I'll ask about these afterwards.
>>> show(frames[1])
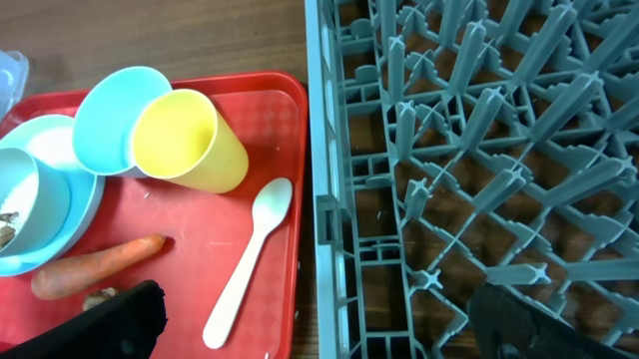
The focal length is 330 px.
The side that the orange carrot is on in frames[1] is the left.
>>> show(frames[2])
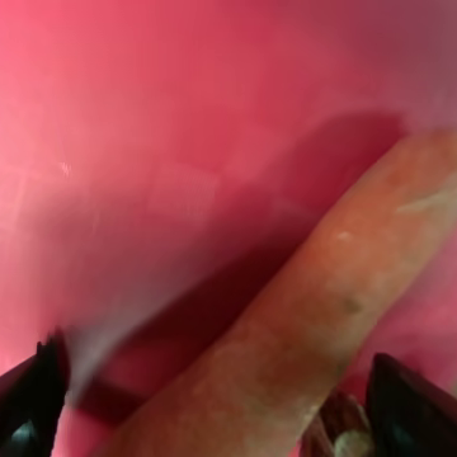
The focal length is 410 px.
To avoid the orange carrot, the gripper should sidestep left.
